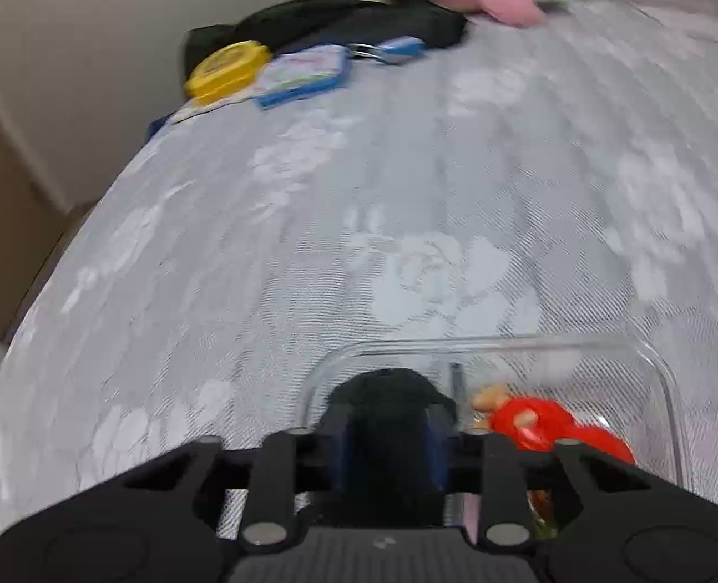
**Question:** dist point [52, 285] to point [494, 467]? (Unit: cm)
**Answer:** 62.0

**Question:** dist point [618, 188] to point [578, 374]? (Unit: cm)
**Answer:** 19.4

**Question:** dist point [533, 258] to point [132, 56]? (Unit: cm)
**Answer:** 154.6

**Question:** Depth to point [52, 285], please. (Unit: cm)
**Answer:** 47.5

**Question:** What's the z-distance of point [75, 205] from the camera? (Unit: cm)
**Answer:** 177.9

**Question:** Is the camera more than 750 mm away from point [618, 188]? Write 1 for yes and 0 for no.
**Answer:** 0

